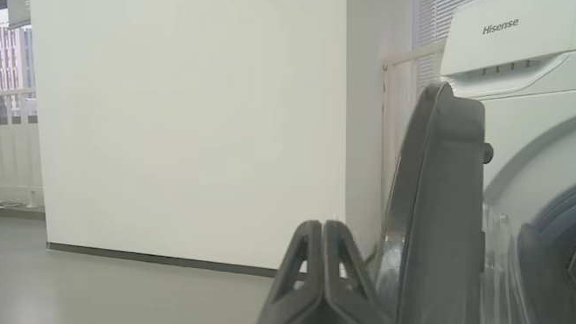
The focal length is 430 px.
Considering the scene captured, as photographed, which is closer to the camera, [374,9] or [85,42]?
[374,9]

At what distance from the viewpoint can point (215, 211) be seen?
6.924 ft

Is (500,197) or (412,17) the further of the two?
(412,17)

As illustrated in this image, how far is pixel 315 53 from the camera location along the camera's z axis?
187.4cm

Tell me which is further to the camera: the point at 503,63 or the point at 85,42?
the point at 85,42

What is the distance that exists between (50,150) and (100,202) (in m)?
0.420

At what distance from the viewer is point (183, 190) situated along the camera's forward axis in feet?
7.243

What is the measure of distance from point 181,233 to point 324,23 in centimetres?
122.1

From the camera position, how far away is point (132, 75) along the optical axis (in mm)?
2267

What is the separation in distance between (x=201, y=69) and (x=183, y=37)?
0.177 m

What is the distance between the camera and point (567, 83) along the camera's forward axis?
1.425ft

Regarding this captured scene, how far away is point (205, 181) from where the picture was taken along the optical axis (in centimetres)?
215.0

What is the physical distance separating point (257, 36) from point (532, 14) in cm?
158.5

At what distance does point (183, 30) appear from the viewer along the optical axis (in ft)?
6.973

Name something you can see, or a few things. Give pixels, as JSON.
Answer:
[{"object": "door", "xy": [442, 244]}]

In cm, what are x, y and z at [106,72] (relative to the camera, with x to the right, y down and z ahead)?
(-95.8, -46.8, 233.2)

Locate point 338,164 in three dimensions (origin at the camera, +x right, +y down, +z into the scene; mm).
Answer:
(202, 10, 1801)

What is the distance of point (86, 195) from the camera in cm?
246.5
